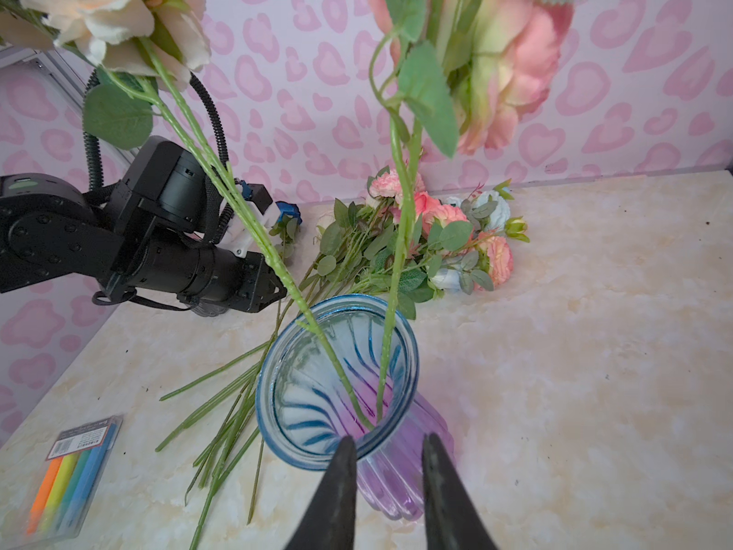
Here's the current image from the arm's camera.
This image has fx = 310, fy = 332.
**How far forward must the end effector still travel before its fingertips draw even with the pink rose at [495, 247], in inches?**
12.5 inches

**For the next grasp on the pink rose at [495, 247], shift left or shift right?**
Right

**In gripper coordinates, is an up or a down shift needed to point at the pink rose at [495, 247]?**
Down

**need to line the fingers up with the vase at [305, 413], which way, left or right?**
Left

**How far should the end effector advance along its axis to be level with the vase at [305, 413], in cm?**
7.7 centimeters

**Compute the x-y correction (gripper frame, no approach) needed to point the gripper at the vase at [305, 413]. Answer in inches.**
Left by 2.0 inches and down by 2.9 inches

